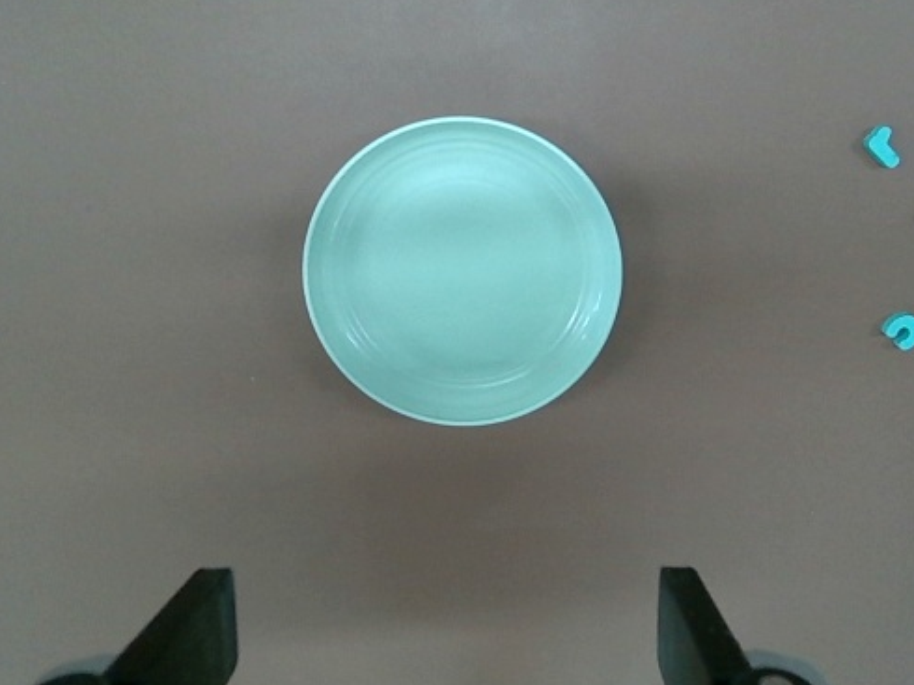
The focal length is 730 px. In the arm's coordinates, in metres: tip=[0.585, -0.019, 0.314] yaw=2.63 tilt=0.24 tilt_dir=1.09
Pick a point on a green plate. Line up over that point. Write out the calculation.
Green plate: at (461, 264)
Going straight down, the gripper lands at: (473, 249)
Error right in the picture ≈ -0.008 m
Error up in the picture ≈ -0.009 m
Picture right, in the arm's axes = (cos(yaw), sin(yaw)) = (cos(2.63), sin(2.63)) = (-0.872, 0.490)
Picture up, in the arm's axes = (-sin(yaw), cos(yaw)) = (-0.490, -0.872)
Move = error right × picture right + error up × picture up = -0.008 × (-0.872, 0.490) + (-0.009) × (-0.490, -0.872) = (0.011, 0.004) m
Target = tip + move = (0.585, -0.019) + (0.011, 0.004) = (0.596, -0.015) m
Length of the move = √(0.011² + 0.004²) = 0.012 m
Lined up already (within 0.02 m)? 0.012 < 0.02, so yes
